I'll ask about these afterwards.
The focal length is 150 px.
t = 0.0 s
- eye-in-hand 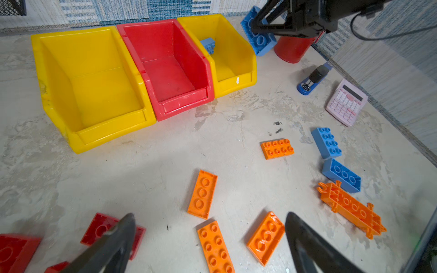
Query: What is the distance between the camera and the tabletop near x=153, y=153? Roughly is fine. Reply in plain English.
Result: It's about 0.27m away.
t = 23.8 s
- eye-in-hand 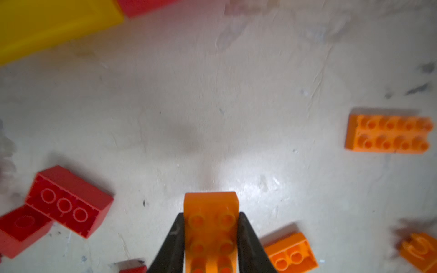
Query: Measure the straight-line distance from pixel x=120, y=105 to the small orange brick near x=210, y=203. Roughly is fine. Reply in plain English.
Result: Roughly 0.12m in a straight line.
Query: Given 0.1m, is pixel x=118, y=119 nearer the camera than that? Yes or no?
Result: no
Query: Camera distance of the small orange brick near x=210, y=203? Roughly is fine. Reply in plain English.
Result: The small orange brick near x=210, y=203 sits about 0.08m away.
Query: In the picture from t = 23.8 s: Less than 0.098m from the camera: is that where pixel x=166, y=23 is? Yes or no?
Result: no
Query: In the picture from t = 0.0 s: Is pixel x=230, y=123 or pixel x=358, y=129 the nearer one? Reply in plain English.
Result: Pixel x=230, y=123 sits closer.
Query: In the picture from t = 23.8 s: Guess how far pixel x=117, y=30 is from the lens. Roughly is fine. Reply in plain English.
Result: 0.14m.
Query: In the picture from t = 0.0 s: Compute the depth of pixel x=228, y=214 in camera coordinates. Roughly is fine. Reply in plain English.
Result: Approximately 0.25m.
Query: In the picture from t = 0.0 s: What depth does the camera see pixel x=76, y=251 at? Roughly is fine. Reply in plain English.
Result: Its depth is about 0.19m.
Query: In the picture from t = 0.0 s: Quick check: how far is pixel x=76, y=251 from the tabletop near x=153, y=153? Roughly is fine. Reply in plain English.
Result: I get 0.15m.
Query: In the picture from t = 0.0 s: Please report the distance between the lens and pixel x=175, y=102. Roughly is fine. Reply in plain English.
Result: The depth is 0.27m.
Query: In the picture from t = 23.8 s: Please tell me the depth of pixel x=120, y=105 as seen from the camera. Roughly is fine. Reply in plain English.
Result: The depth is 0.15m.
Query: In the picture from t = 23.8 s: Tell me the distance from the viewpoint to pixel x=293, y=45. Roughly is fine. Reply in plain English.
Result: Its depth is about 0.14m.
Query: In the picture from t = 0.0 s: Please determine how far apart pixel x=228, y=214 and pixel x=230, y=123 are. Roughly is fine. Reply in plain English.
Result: approx 0.16m
